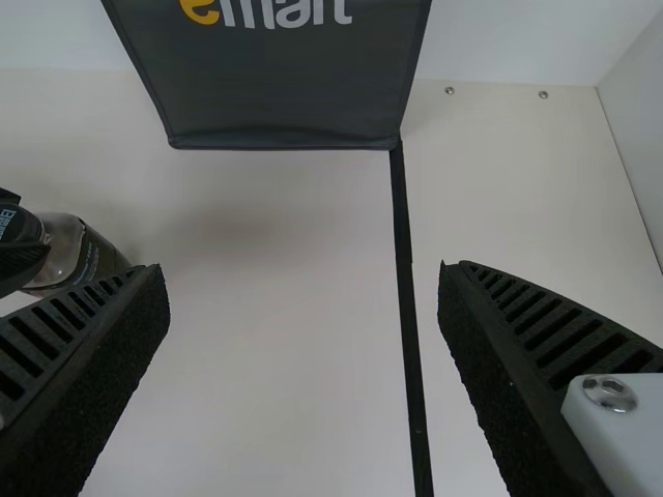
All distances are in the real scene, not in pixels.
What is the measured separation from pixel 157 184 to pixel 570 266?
1.673ft

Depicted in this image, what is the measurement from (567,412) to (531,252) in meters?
0.47

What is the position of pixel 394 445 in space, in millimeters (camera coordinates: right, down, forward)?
(60, 191, 391)

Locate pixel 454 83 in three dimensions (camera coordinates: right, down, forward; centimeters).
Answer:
(18.0, -24.4, 59.8)

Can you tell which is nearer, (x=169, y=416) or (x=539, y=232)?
(x=169, y=416)

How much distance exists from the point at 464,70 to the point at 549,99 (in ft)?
0.44

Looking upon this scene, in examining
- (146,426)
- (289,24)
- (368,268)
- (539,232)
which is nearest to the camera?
(289,24)

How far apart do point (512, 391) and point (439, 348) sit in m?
0.38

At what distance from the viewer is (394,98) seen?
0.46 metres

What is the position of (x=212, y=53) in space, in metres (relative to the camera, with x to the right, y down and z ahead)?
(-0.116, -0.189, 0.392)

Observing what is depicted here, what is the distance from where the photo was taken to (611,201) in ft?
1.72

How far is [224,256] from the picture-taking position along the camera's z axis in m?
0.47

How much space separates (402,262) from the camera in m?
0.47

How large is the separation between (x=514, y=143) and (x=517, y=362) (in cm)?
55.2

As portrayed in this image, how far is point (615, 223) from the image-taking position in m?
0.51

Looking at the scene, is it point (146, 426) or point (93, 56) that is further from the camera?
point (93, 56)

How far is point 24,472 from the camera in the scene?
62 millimetres

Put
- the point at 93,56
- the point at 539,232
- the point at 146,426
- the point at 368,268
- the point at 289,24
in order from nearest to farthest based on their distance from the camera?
the point at 289,24, the point at 146,426, the point at 368,268, the point at 539,232, the point at 93,56

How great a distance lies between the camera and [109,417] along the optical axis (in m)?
0.08

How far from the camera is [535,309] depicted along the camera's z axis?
8.6 cm

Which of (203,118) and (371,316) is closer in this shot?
(371,316)

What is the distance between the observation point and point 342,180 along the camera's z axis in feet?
1.69
